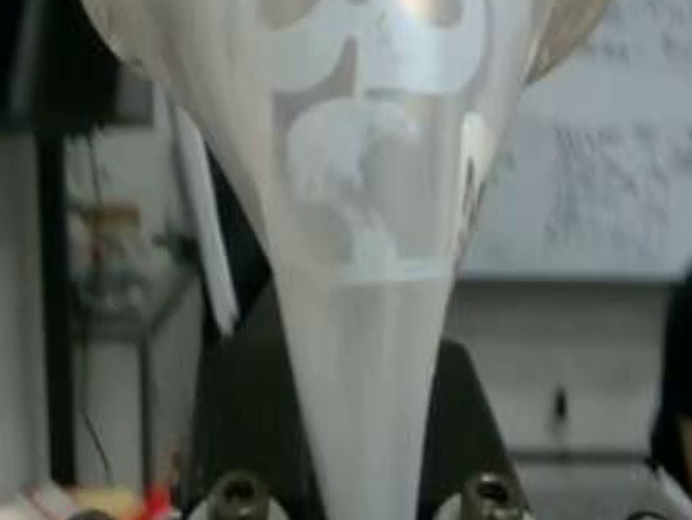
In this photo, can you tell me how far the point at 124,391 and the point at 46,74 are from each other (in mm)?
960

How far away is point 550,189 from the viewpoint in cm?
264.1

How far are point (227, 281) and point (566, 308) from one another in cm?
193.8

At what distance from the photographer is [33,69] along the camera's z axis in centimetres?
88.6

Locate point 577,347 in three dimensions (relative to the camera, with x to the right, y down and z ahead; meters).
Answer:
(0.838, 0.245, 2.888)

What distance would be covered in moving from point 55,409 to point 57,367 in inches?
2.37

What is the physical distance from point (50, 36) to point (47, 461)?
646mm

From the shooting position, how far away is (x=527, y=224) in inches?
104.14

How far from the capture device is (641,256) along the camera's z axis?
2702mm

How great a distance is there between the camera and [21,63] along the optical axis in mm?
851

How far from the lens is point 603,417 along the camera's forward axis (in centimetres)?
293.9

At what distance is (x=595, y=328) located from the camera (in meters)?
2.88

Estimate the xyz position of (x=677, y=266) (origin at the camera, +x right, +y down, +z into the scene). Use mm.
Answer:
(1121, 20, 2729)

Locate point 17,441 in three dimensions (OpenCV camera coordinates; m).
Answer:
(-0.540, 0.224, 1.182)

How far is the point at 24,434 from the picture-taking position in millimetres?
1214

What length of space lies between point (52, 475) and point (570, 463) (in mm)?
2130

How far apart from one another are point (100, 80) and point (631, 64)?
2012mm

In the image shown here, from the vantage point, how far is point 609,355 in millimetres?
2904
